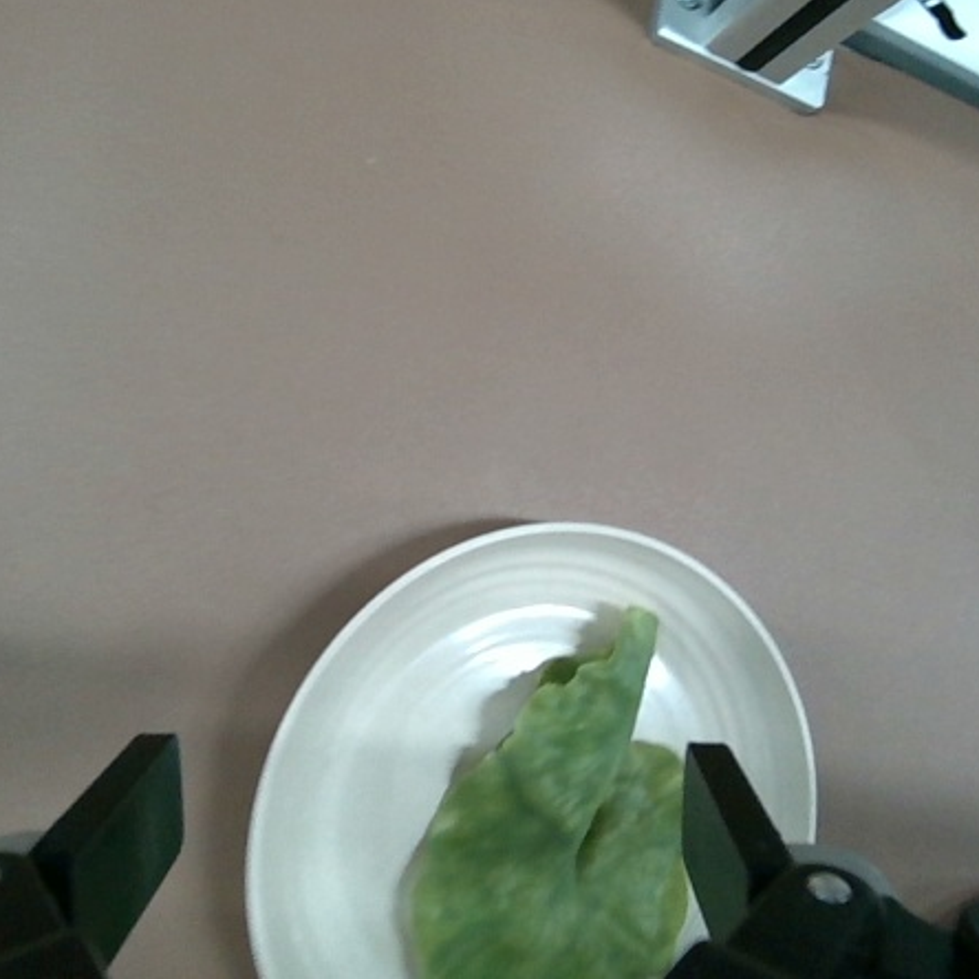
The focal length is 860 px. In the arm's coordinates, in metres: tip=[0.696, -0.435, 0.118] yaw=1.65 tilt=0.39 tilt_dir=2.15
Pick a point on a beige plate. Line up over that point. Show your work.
Beige plate: at (373, 759)
Spot straight below the gripper: (340, 695)
Offset right in the image ≈ 0.012 m
Offset up in the image ≈ -0.023 m
Image right, in the arm's axes = (cos(yaw), sin(yaw)) = (cos(1.65), sin(1.65)) = (-0.079, 0.997)
Image up, in the arm's axes = (-sin(yaw), cos(yaw)) = (-0.997, -0.079)
Move = offset right × image right + offset up × image up = 0.012 × (-0.079, 0.997) + (-0.023) × (-0.997, -0.079) = (0.022, 0.014) m
Target = tip + move = (0.696, -0.435) + (0.022, 0.014) = (0.718, -0.421) m
Length of the move = √(0.022² + 0.014²) = 0.026 m
Already lined up (within 0.02 m)? 0.026 ≥ 0.02, so no
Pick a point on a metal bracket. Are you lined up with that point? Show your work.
Metal bracket: at (746, 20)
Spot straight below the gripper: (340, 695)
Offset right in the image ≈ 0.148 m
Offset up in the image ≈ 0.237 m
Image right, in the arm's axes = (cos(yaw), sin(yaw)) = (cos(1.65), sin(1.65)) = (-0.079, 0.997)
Image up, in the arm's axes = (-sin(yaw), cos(yaw)) = (-0.997, -0.079)
Move = offset right × image right + offset up × image up = 0.148 × (-0.079, 0.997) + 0.237 × (-0.997, -0.079) = (-0.248, 0.129) m
Target = tip + move = (0.696, -0.435) + (-0.248, 0.129) = (0.448, -0.306) m
Length of the move = √((-0.248)² + 0.129²) = 0.280 m
Lined up (within 0.02 m)? 0.280 ≥ 0.02, so no
